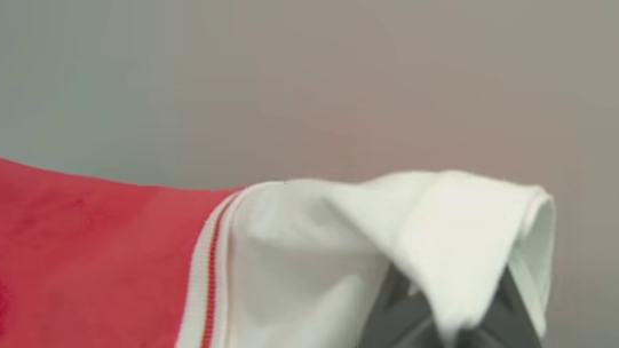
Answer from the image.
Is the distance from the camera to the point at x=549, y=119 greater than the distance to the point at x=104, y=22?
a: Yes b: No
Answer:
b
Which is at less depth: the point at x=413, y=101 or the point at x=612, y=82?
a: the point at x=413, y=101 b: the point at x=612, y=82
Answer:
b
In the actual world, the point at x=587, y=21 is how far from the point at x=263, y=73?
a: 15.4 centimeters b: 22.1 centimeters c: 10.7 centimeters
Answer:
b
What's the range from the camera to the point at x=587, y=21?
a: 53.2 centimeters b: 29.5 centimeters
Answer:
b
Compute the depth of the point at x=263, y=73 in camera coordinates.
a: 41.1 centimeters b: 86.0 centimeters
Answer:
a
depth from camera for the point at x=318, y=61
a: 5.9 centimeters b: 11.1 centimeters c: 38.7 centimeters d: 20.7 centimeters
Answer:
c
